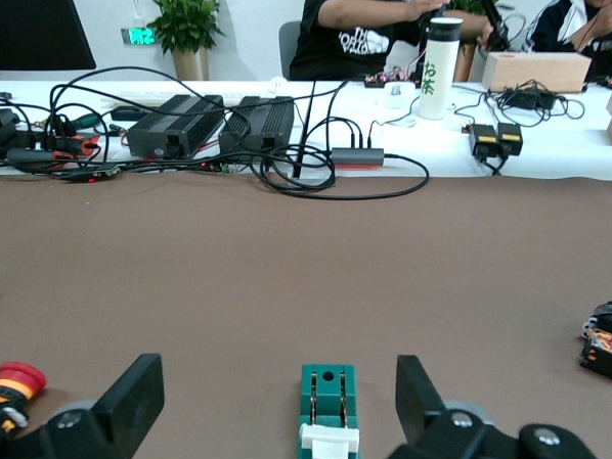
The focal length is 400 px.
camera depth of the switch near [328, 417] (cm) = 28.3
camera depth of the point at [231, 276] (cm) = 47.0
camera depth of the point at [509, 255] (cm) = 49.0
camera depth of the point at [383, 332] (cm) = 39.3
